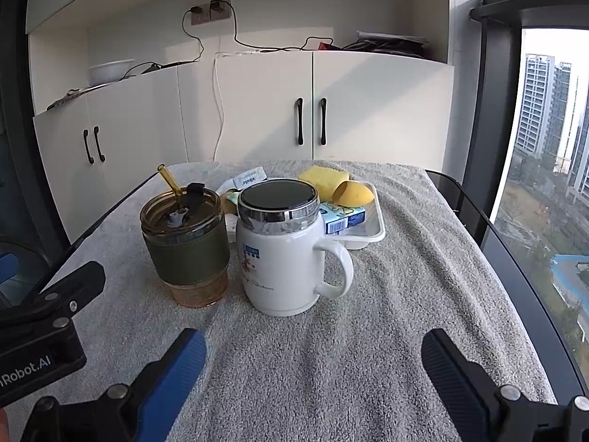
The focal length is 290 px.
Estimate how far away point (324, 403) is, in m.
0.216
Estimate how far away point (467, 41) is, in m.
0.555
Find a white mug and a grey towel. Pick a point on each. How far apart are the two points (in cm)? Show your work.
White mug: at (281, 267), depth ≈ 26.1 cm
Grey towel: at (312, 425), depth ≈ 20.2 cm
Gap in the image plane ≈ 12.6 cm
Depth gap = 26.1 - 20.2 = 5.9 cm
Total distance = √(gap in the image plane² + depth gap²) = √(12.6² + 5.9²) = 13.9 cm
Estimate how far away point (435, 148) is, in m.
0.746
